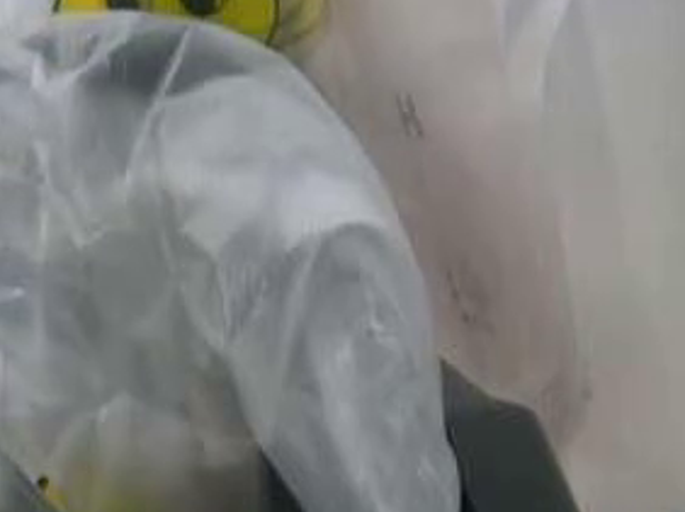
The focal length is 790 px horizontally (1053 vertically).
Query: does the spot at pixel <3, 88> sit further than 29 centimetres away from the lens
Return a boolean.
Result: false
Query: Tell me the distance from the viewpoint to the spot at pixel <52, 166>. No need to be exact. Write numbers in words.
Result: twelve centimetres
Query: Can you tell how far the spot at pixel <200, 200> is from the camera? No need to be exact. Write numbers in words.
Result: eleven centimetres
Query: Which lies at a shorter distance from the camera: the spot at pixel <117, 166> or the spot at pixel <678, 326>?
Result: the spot at pixel <117, 166>
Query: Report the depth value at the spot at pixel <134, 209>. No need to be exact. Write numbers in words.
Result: twelve centimetres
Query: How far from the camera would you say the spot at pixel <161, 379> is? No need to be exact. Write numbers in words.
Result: thirteen centimetres
